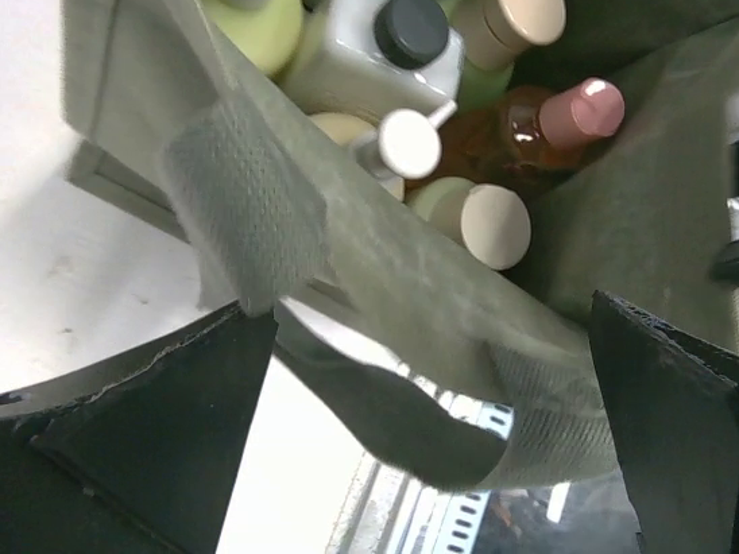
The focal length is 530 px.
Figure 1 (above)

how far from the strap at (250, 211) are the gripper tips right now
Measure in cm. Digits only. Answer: 6.1
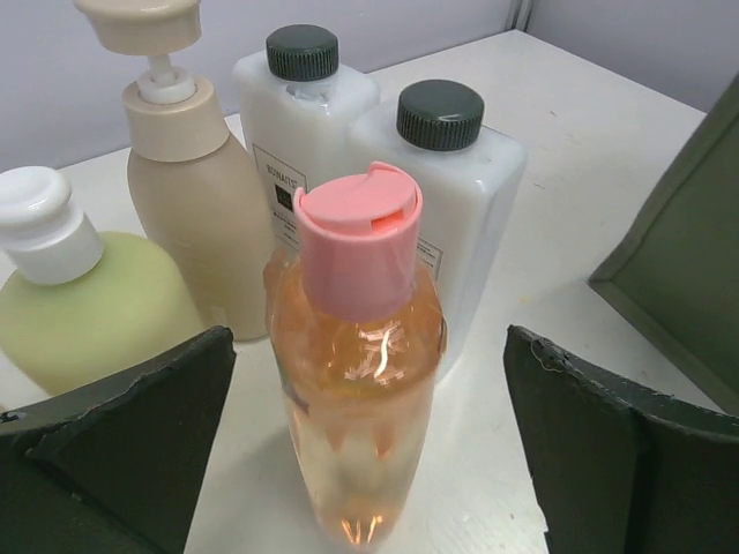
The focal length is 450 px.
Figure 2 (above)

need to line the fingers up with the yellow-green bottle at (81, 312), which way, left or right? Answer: left
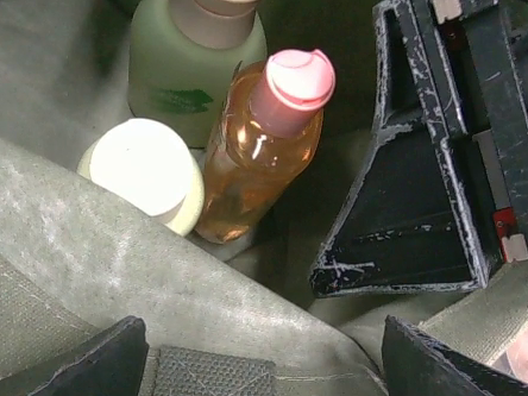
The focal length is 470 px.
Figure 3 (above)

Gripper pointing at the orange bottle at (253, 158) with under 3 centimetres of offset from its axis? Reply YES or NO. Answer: YES
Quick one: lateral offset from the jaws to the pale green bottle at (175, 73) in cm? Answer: left 5.6
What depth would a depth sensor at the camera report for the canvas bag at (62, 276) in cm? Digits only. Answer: 14.5
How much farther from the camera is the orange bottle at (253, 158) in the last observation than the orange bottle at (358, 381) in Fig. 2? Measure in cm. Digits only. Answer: 11.1
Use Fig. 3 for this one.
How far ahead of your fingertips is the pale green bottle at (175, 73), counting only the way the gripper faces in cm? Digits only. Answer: 18.6
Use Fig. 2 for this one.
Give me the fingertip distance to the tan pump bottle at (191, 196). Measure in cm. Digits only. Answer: 13.1
